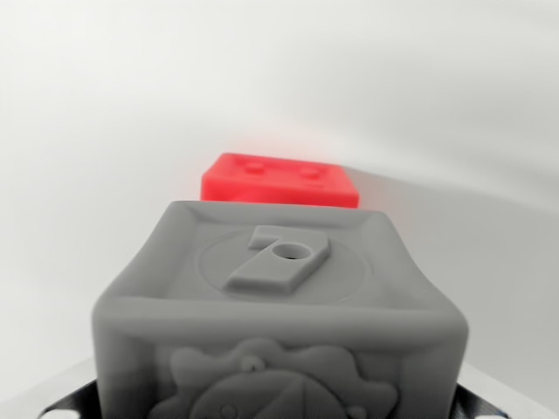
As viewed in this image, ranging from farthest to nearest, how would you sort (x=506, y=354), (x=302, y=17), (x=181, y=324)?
(x=506, y=354)
(x=302, y=17)
(x=181, y=324)

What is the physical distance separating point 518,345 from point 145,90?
0.214 m

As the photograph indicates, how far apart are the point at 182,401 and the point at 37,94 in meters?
0.164

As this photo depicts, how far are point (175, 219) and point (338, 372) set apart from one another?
0.049 m

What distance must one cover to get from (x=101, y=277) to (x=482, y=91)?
190mm

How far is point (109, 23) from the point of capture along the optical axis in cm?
17.8

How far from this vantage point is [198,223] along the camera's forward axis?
101 millimetres

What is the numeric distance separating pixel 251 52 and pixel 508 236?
0.142 metres

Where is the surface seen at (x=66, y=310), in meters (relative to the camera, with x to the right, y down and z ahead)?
(-0.106, 0.048, 0.215)

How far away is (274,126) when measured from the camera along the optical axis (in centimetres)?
19.1

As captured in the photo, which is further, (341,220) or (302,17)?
(302,17)

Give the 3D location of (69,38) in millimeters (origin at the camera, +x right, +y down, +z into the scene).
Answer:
(-87, -70, 180)

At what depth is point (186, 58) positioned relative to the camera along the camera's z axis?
0.598 feet

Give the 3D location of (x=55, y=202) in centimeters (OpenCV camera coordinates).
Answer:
(-10.4, -0.4, 20.0)

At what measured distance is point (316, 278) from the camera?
8.4 centimetres

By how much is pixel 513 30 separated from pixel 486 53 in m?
0.013

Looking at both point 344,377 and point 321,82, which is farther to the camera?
point 321,82

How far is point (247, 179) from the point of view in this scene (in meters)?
0.154

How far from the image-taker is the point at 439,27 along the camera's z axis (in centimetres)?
18.0

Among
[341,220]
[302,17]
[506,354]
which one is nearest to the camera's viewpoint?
[341,220]

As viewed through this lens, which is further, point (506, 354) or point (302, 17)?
point (506, 354)

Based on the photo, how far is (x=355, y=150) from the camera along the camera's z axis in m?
0.194

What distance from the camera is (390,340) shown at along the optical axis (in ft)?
0.231
